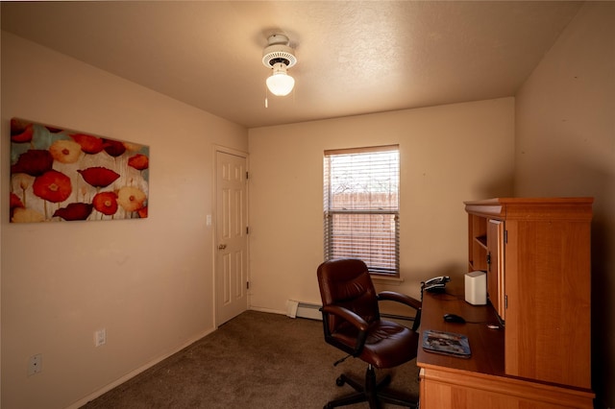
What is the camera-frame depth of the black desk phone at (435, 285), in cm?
233.6
